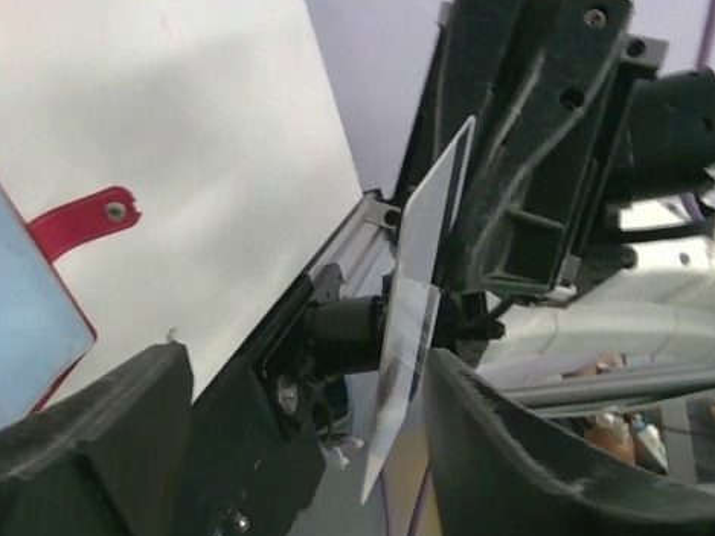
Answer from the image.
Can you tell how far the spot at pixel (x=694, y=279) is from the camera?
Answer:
~394 mm.
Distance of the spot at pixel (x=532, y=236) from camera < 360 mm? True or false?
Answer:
True.
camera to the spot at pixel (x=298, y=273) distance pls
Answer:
~560 mm.
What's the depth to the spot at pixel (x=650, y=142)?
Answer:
~295 mm.
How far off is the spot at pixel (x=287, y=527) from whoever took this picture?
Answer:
~455 mm.
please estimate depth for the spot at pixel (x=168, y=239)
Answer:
~392 mm.
